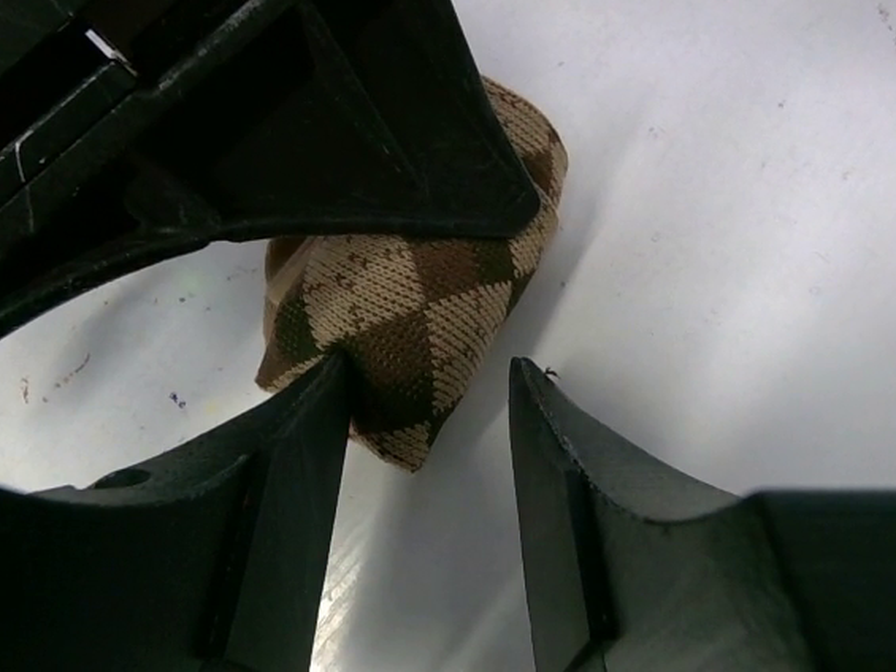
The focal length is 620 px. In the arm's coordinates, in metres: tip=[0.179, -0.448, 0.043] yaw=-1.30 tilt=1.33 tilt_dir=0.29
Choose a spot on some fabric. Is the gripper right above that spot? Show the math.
Fabric: at (416, 308)
Where the gripper would land: (429, 369)
Gap right in the image: about -0.001 m
Gap up in the image: about 0.008 m
Image right, in the arm's axes = (cos(yaw), sin(yaw)) = (cos(-1.30), sin(-1.30)) = (0.267, -0.964)
Image up, in the arm's axes = (-sin(yaw), cos(yaw)) = (0.964, 0.267)
Move = gap right * image right + gap up * image up = -0.001 * (0.267, -0.964) + 0.008 * (0.964, 0.267) = (0.007, 0.003) m
New position = tip + move = (0.179, -0.448) + (0.007, 0.003) = (0.186, -0.445) m
Distance to move = sqrt(0.007^2 + 0.003^2) = 0.008 m
Lined up (within 0.02 m)? 0.008 < 0.02, so yes
